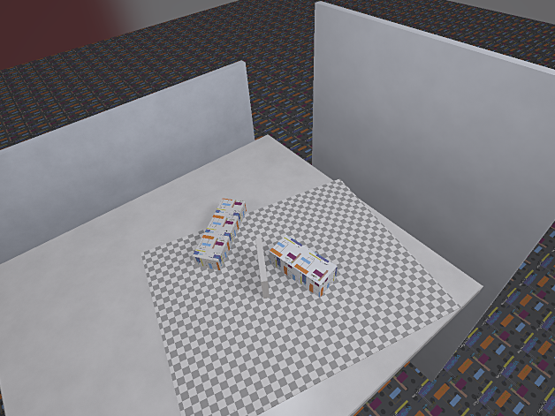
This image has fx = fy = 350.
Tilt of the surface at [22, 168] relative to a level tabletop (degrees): 90
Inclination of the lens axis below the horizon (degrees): 45
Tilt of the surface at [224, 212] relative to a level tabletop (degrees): 0
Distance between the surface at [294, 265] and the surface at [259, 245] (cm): 8
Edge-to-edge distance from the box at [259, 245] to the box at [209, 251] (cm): 7
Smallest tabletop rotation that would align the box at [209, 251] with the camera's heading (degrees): 18
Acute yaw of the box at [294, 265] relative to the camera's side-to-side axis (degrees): 41
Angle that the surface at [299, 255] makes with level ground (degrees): 0
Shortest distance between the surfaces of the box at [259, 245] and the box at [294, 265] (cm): 1
